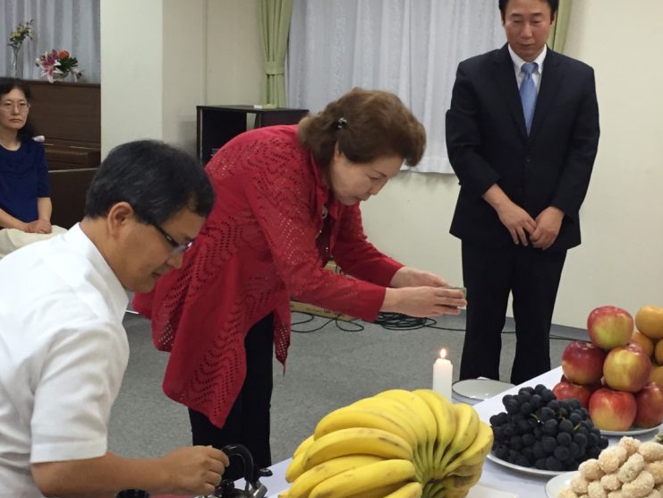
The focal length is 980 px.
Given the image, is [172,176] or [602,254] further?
[602,254]

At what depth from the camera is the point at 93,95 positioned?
6707 mm

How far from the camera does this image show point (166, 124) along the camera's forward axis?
620 centimetres

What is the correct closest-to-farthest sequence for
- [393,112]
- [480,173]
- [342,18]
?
[393,112]
[480,173]
[342,18]

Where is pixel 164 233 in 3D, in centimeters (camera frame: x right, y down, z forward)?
(-24, -2, 140)

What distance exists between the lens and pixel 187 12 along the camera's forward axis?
6214 mm

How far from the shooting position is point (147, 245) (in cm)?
141

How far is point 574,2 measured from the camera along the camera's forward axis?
204 inches

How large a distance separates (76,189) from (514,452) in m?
4.61

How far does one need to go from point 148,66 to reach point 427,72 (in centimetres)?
176

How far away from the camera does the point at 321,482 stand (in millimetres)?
1293

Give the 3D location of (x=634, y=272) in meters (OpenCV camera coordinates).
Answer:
(1.63, 0.13, 5.21)

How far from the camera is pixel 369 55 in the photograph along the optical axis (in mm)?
6013

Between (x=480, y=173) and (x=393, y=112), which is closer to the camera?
(x=393, y=112)

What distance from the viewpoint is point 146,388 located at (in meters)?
4.26

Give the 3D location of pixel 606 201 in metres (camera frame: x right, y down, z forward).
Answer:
(1.48, -0.26, 5.23)

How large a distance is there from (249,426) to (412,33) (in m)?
3.90

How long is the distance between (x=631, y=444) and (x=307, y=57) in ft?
17.2

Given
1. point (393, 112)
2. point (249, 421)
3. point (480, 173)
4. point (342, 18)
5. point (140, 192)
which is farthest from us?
point (342, 18)

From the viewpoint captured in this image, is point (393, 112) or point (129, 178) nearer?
point (129, 178)

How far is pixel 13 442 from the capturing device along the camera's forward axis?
4.58 ft

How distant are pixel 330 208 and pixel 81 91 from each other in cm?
497

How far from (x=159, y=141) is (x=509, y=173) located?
6.63ft
